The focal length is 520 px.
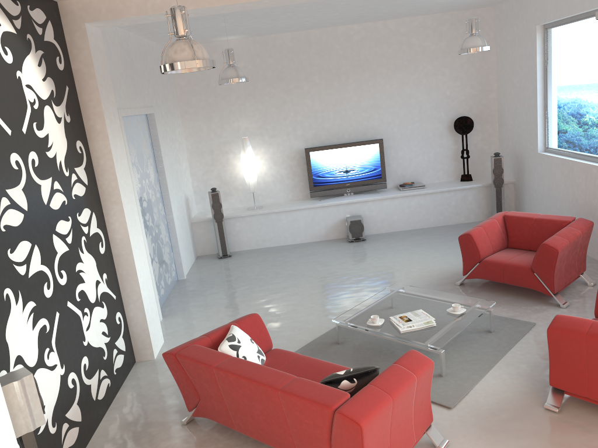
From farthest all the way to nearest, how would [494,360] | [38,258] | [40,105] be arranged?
1. [494,360]
2. [40,105]
3. [38,258]

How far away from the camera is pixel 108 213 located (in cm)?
498

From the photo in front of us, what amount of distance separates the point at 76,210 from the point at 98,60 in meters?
1.47

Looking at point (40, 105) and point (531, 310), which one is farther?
point (531, 310)

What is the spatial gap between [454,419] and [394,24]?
6837mm

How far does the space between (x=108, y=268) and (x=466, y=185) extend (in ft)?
20.1

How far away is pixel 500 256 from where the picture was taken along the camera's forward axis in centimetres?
593

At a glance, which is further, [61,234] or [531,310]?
[531,310]

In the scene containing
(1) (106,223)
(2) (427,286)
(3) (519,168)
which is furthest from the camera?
(3) (519,168)

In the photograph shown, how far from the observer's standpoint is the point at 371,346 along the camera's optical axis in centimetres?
504

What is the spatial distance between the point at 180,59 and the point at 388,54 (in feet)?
20.2

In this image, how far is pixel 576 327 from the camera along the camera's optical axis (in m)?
3.58

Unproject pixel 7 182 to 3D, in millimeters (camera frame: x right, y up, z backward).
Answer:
(-1920, 271, -3409)

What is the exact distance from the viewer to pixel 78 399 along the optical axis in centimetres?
402

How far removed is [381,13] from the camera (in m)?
7.76

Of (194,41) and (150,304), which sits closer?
(194,41)

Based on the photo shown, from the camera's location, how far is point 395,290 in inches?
221

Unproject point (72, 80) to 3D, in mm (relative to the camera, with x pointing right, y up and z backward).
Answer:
(-2033, 1290, -4640)

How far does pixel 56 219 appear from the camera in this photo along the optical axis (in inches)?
159

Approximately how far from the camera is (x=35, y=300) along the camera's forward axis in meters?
3.57

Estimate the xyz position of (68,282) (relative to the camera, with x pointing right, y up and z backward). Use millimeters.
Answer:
(-1822, -458, -4085)

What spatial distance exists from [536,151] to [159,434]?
6567 mm

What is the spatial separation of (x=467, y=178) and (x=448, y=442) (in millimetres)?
6274
